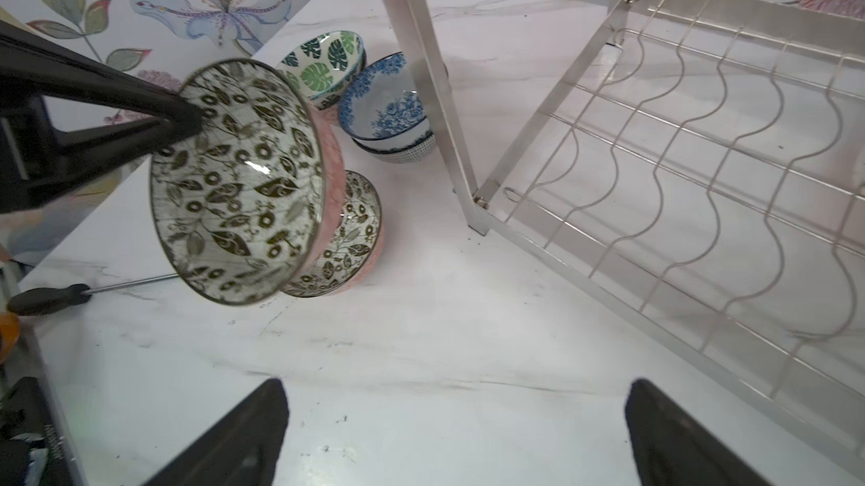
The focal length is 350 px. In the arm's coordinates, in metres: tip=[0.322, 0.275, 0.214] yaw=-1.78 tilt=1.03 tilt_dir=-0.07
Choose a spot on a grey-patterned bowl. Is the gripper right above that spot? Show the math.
Grey-patterned bowl: pixel (350, 256)
Going straight down, the gripper lands at: (516, 420)
Gap right in the image ≈ -0.129 m
Gap up in the image ≈ 0.114 m
Image right, in the arm's axes = (cos(yaw), sin(yaw)) = (cos(-1.78), sin(-1.78)) = (-0.208, -0.978)
Image up, in the arm's axes = (-sin(yaw), cos(yaw)) = (0.978, -0.208)
Move = gap right × image right + gap up × image up = -0.129 × (-0.208, -0.978) + 0.114 × (0.978, -0.208) = (0.138, 0.102) m
Goal = tip + move = (0.322, 0.275) + (0.138, 0.102) = (0.460, 0.377) m
Distance to move = √(0.138² + 0.102²) = 0.172 m
Lined up (within 0.02 m)? 0.172 ≥ 0.02, so no
